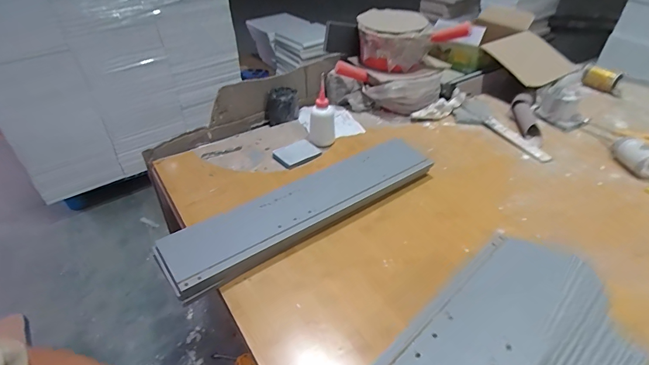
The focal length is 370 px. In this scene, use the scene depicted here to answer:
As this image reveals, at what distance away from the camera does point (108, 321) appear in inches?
54.29

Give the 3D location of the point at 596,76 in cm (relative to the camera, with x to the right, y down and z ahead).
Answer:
(79.7, -31.2, 109.6)

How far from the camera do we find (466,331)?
39.9 cm

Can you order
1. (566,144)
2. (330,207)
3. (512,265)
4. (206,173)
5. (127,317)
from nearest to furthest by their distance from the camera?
(512,265), (330,207), (206,173), (566,144), (127,317)

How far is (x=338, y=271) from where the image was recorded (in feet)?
2.030

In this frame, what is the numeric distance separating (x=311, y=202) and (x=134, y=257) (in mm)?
1316

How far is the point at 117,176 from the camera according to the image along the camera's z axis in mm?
1822

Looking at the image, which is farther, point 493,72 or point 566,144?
point 493,72

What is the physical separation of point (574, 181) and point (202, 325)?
1243 millimetres

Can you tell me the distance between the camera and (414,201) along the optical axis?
75.6 cm

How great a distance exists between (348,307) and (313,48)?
2.244 m

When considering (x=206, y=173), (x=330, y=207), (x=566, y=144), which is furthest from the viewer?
(x=566, y=144)

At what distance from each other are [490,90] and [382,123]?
15.54 inches

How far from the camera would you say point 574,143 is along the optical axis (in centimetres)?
92.0

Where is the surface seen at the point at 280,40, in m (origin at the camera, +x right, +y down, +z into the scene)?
(-0.319, -1.030, 2.703)

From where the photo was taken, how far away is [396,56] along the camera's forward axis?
100.2 cm

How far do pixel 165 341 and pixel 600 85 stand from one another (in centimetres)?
165.0

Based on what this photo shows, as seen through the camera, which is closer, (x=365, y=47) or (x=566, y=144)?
(x=566, y=144)

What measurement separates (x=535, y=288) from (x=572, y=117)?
0.759 metres

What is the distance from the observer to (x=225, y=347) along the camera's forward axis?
1.275 m

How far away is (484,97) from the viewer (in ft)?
3.661

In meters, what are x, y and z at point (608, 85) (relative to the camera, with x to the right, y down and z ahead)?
(0.834, -0.284, 1.097)

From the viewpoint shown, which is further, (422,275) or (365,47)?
(365,47)
